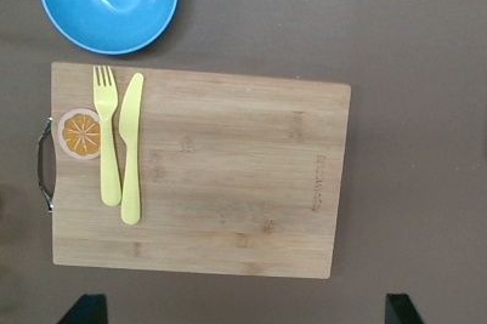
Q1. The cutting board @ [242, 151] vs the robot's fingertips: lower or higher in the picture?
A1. higher

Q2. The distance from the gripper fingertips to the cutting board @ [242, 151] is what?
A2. about 377 millimeters

